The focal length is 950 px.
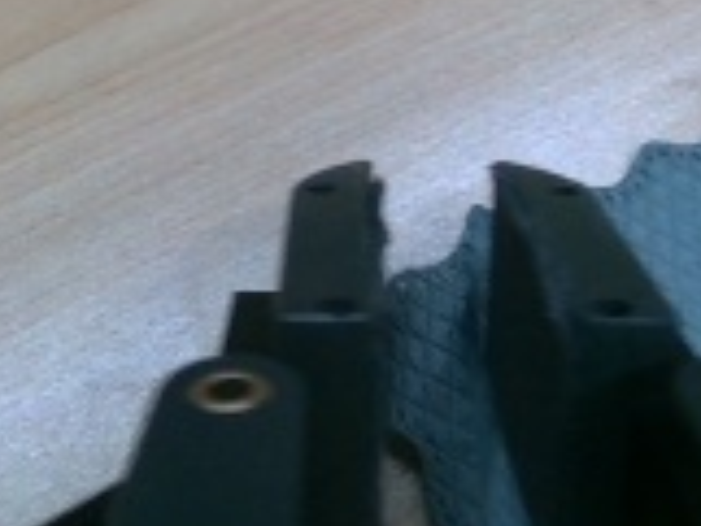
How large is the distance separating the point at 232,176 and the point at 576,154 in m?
0.045

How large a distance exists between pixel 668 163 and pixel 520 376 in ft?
0.171

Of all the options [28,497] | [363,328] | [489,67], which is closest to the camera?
[363,328]

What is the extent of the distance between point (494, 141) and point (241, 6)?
0.041 meters

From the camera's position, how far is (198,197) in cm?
11.9

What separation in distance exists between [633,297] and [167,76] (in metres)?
0.074

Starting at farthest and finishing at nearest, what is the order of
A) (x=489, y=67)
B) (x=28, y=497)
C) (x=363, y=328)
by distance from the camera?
(x=489, y=67)
(x=28, y=497)
(x=363, y=328)

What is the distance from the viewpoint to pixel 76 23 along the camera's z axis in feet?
0.425

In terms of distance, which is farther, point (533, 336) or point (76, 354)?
point (76, 354)

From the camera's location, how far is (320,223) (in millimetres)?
88

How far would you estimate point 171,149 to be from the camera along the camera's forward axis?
122 millimetres

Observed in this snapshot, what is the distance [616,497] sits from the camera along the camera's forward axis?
77 mm

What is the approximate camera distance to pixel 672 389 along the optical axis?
0.233 feet

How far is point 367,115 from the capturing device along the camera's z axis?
125 millimetres

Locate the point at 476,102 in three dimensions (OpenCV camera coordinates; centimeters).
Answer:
(1.7, -2.2, 12.6)

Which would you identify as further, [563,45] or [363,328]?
[563,45]

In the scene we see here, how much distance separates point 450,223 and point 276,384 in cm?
4.8

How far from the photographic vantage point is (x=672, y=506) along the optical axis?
7.0 centimetres

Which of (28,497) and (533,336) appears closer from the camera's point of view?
(533,336)

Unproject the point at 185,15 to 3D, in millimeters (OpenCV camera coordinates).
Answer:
(-23, -35, 130)

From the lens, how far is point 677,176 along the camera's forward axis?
0.401 feet

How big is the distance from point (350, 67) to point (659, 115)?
0.138 feet

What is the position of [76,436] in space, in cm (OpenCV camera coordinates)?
(-3.1, 1.9, 10.7)
